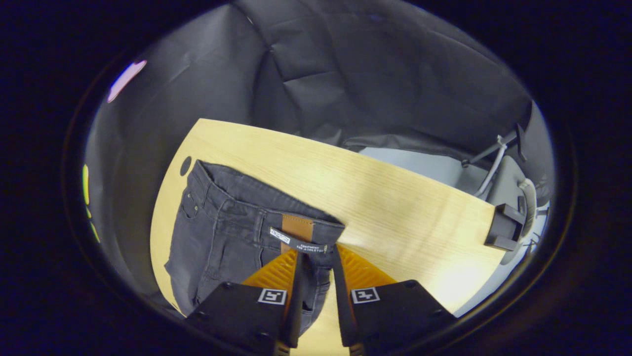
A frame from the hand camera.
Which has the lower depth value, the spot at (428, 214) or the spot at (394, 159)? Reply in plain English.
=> Of the two, the spot at (428, 214) and the spot at (394, 159), the one nearest the camera is the spot at (428, 214).
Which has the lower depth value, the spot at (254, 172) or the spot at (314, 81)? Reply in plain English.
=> Of the two, the spot at (254, 172) and the spot at (314, 81), the one nearest the camera is the spot at (254, 172).
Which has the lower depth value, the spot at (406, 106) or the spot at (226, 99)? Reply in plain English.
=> Of the two, the spot at (406, 106) and the spot at (226, 99), the one nearest the camera is the spot at (226, 99).
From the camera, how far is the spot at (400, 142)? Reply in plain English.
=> The range from the camera to the spot at (400, 142) is 89.0 cm.
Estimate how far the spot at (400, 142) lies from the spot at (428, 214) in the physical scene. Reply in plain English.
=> Taking depth into account, the spot at (428, 214) and the spot at (400, 142) are 92.8 cm apart.
